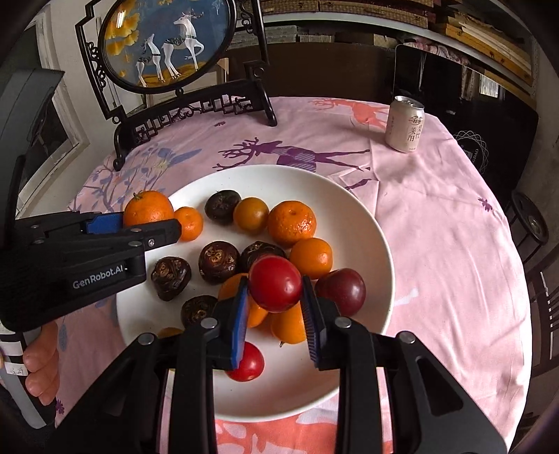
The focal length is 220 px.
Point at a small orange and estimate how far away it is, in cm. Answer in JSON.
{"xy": [189, 224], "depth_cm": 20.7}
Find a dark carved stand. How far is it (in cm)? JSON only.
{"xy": [196, 108], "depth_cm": 40.5}
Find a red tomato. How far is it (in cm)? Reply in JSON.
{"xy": [275, 288], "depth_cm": 10.3}
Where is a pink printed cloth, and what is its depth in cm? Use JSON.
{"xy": [437, 217], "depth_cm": 21.0}
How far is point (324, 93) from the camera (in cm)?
87.4
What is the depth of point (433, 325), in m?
0.141
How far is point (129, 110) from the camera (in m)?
1.033
